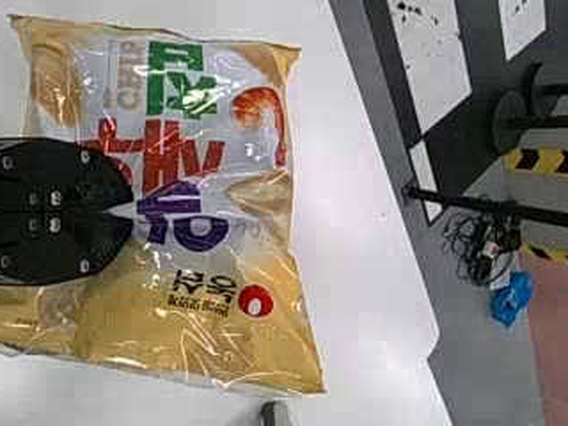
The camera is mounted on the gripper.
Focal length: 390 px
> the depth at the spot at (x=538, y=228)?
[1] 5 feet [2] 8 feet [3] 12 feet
2
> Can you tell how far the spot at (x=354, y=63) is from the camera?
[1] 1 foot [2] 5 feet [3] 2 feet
2
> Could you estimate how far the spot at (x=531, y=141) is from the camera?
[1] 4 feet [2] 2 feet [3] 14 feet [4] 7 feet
4
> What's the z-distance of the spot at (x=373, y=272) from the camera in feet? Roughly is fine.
2 feet
